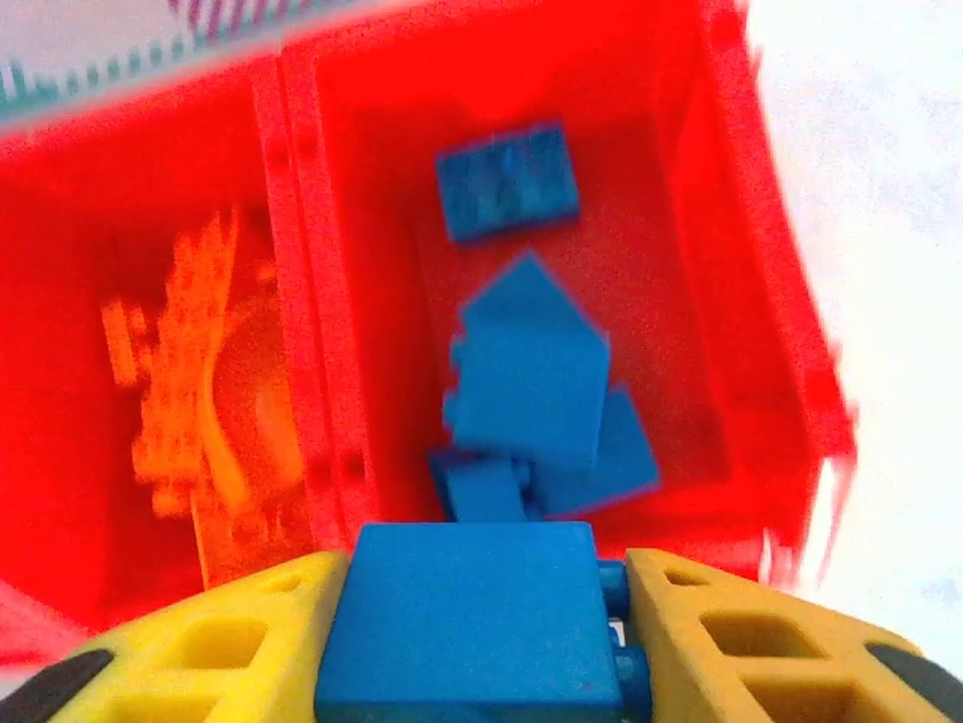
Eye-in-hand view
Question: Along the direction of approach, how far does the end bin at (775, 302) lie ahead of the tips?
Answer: 6.0 centimeters

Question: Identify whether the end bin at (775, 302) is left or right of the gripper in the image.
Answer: right

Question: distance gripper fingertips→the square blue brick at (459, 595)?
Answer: 1.5 centimeters

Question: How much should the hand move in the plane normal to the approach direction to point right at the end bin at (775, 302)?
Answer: right 6.7 centimeters and up 2.5 centimeters

